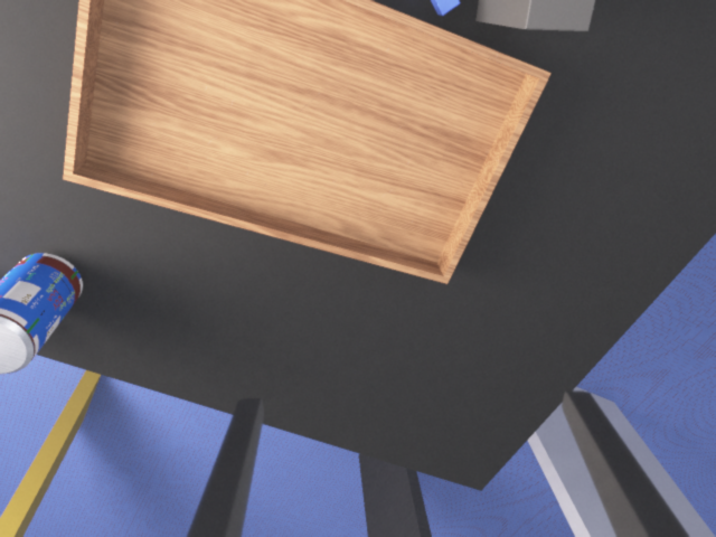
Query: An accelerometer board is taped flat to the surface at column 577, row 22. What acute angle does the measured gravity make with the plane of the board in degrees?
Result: Approximately 90°.
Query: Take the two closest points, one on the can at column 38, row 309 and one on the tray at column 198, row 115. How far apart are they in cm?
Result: Approximately 10.4 cm.
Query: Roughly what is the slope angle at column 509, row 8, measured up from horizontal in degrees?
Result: Approximately 90°.
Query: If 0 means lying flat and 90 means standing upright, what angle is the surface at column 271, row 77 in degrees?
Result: Approximately 0°.
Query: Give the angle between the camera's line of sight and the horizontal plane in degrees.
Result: Approximately 61°.
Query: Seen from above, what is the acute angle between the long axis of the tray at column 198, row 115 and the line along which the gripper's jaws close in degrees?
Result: Approximately 21°.
